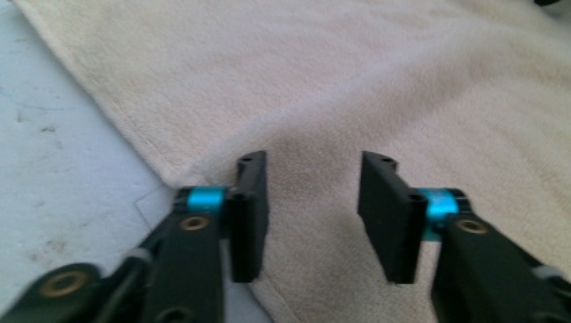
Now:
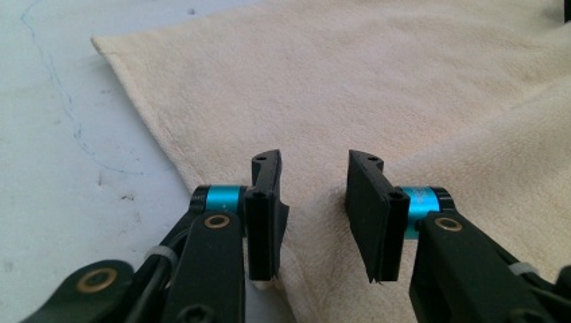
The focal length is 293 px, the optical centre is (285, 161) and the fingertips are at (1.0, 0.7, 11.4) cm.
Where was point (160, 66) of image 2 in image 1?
[75, 12]
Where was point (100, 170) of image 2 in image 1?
[18, 109]
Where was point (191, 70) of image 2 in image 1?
[108, 14]
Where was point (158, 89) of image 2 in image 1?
[73, 32]
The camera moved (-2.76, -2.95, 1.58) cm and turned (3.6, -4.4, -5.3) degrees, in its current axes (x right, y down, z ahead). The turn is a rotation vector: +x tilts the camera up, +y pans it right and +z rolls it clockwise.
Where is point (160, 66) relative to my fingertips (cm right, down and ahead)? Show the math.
Same point in image 1: (75, 12)
Lens distortion: small
Without the rotation = (75, 12) rotated by (-3.6, 4.4, 5.3) degrees = (125, 25)
Disparity in y = 25 − 66 = -41 px
Pixels from centre = 25 − 161 = -136 px
Depth = (focal length × move down − pixels from centre × move ahead) / disparity = (293 × (-2.95) − (-136) × 1.58) / (-41) = (-864.35 − (-214.88)) / (-41) = -649.47 / (-41) = 15.8 cm
Right of the camera = (x − centre x) × depth / focal length = (160 − 285) × 15.8 / 293 = -6.7 cm
Down from the camera = (y − centre y) × depth / focal length = (66 − 161) × 15.8 / 293 = -5.1 cm
Offset = (right, down, depth) − fingertips = (-6.7, -5.1, 15.8) − (1.0, 0.7, 11.4) = (-7.7, -5.8, 4.4) cm
Is that point where the fingertips would close? no
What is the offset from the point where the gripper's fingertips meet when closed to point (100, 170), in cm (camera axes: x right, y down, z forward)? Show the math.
Same point in image 1: (18, 109)
Lens distortion: small
Without the rotation = (18, 109) rotated by (-3.6, 4.4, 5.3) degrees = (64, 109)
Disparity in y = 109 − 170 = -61 px
Pixels from centre = 109 − 161 = -52 px
Depth = (focal length × move down − pixels from centre × move ahead) / disparity = (293 × (-2.95) − (-52) × 1.58) / (-61) = (-864.35 − (-82.16)) / (-61) = -782.19 / (-61) = 12.8 cm
Right of the camera = (x − centre x) × depth / focal length = (100 − 285) × 12.8 / 293 = -8.1 cm
Down from the camera = (y − centre y) × depth / focal length = (170 − 161) × 12.8 / 293 = 0.4 cm
Offset = (right, down, depth) − fingertips = (-8.1, 0.4, 12.8) − (1.0, 0.7, 11.4) = (-9.1, -0.3, 1.4) cm
Is that point where the fingertips would close? no
